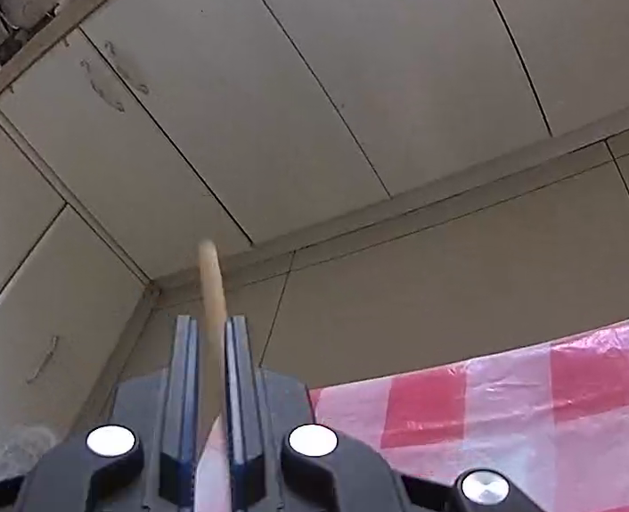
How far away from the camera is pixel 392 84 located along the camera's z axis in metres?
1.004

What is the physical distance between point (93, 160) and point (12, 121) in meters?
0.240

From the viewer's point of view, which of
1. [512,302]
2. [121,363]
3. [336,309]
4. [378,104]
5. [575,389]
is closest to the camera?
[575,389]

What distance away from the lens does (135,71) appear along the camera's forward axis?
3.484 feet

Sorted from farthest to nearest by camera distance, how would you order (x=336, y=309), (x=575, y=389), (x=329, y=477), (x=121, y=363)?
(x=121, y=363) > (x=336, y=309) > (x=575, y=389) > (x=329, y=477)

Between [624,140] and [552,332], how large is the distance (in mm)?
464

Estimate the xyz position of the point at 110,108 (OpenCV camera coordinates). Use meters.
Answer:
(-0.451, -0.329, 1.135)

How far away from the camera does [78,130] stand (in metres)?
1.191

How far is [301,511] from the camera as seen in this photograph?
0.071 m

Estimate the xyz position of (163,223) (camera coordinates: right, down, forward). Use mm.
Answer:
(-384, -81, 1362)

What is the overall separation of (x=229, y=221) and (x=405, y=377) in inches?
39.77

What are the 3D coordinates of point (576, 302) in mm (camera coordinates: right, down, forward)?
(449, 87, 855)

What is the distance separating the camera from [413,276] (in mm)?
1110

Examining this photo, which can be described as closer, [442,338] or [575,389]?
[575,389]

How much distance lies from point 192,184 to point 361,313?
19.58 inches

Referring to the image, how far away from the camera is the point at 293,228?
4.300 ft

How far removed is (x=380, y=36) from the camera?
0.937 meters

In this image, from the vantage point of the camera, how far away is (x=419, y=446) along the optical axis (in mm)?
323

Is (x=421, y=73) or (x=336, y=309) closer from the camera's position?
(x=421, y=73)

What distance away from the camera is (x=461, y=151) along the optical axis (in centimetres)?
108.6

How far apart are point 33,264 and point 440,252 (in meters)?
0.943

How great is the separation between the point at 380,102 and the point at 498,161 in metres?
0.281
